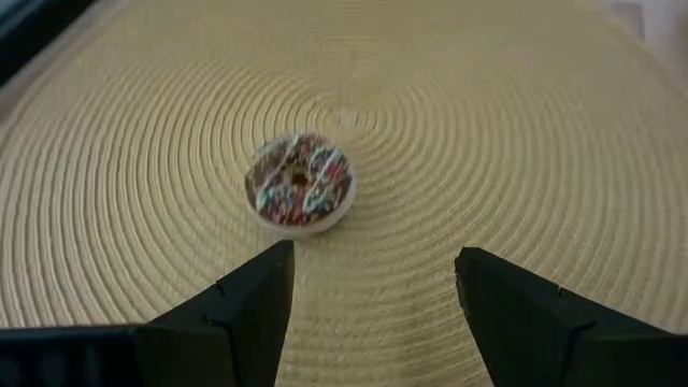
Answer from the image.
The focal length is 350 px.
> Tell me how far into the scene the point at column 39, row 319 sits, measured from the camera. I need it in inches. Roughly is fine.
6 in
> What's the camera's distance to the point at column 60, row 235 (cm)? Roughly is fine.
16 cm
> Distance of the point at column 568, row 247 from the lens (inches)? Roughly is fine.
6 in
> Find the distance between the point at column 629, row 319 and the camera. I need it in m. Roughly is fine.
0.06 m
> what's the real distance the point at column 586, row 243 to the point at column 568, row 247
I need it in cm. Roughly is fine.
1 cm
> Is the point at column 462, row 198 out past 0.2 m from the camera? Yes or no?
no
